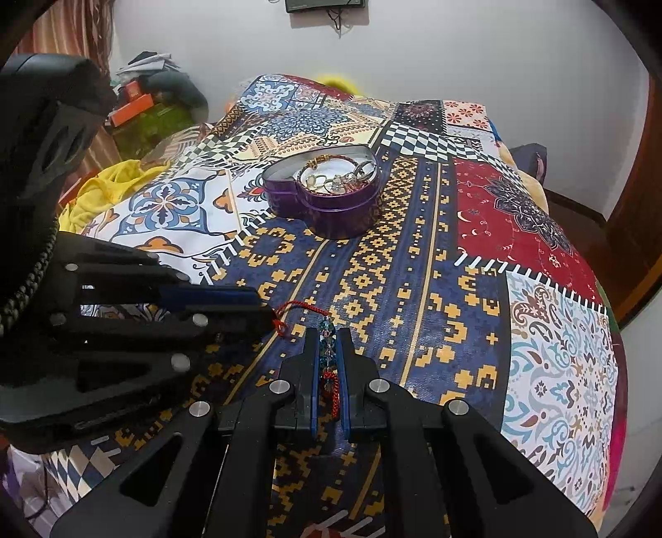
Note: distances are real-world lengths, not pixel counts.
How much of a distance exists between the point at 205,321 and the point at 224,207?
0.162m

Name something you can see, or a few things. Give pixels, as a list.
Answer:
- red cord bracelet [329,352]
- yellow cloth [104,186]

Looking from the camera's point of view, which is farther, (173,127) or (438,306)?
(173,127)

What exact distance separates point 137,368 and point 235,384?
2.24 inches

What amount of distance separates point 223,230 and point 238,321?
0.112 m

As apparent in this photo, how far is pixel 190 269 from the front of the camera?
169mm

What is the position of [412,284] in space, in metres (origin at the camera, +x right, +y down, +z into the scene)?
(0.051, 0.006, 0.139)

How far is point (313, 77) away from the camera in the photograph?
1.117 metres

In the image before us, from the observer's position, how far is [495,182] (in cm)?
20.9

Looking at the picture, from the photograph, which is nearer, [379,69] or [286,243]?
[286,243]

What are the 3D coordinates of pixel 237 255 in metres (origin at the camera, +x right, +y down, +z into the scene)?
(-0.062, -0.014, 0.180)

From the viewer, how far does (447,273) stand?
0.462ft

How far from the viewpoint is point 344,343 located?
0.341 feet

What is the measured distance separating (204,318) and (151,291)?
0.039 meters

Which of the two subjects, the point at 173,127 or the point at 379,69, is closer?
the point at 379,69

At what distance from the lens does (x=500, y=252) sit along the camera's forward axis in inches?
5.78

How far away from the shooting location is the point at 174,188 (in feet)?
0.725

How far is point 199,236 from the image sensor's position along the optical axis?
200 mm
